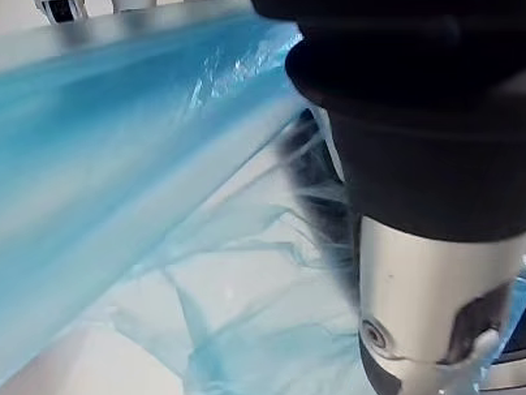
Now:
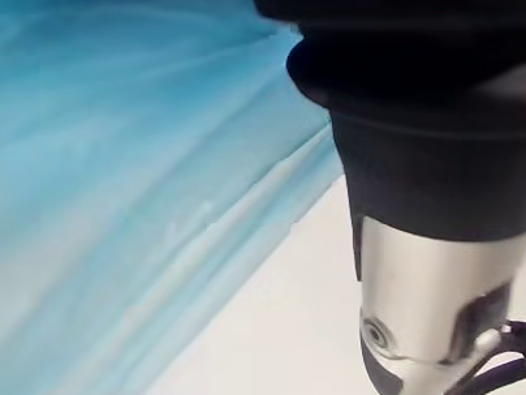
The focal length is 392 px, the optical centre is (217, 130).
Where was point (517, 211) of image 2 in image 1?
on the gripper
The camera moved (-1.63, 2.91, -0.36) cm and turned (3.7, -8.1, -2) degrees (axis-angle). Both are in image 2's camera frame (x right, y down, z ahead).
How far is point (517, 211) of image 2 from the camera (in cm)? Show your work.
Match in image 1: it moves with the camera, so can't triangulate
Depth ≈ 8.2 cm
